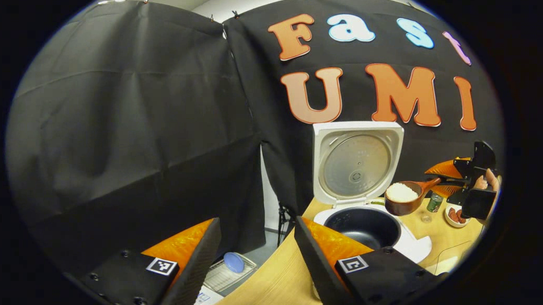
Find out if the rice cooker at pixel 368,224 is farther than 9 in from the camera
Yes.
Tell me the distance from the viewpoint to the surface at 272,175.
43.5 in from the camera.
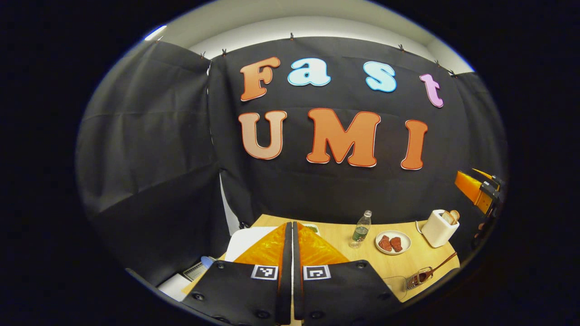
Find out if the wooden table at pixel 335,237 is farther than 14 in from the camera
Yes.
Tell me the distance from the viewpoint to the white rice cooker at pixel 244,238.
15.8 in from the camera.
